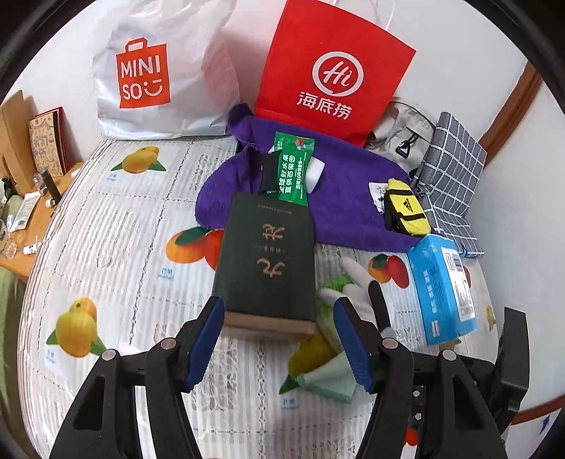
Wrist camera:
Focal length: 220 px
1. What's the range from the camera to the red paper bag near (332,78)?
26.3 centimeters
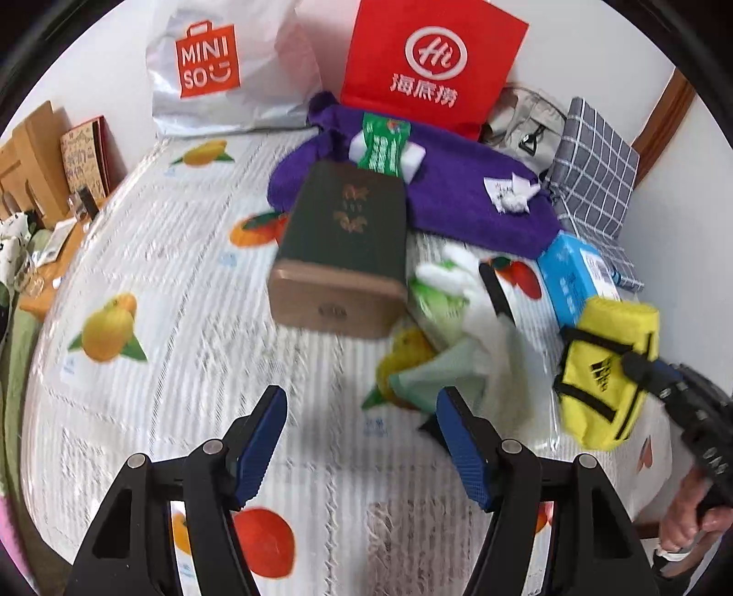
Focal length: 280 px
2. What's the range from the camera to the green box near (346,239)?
16.1 centimeters
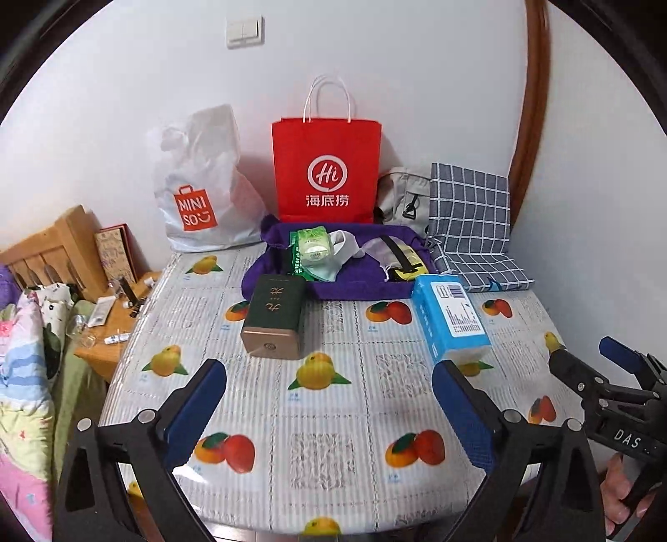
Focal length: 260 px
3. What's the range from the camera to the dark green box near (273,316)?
34.8 centimeters
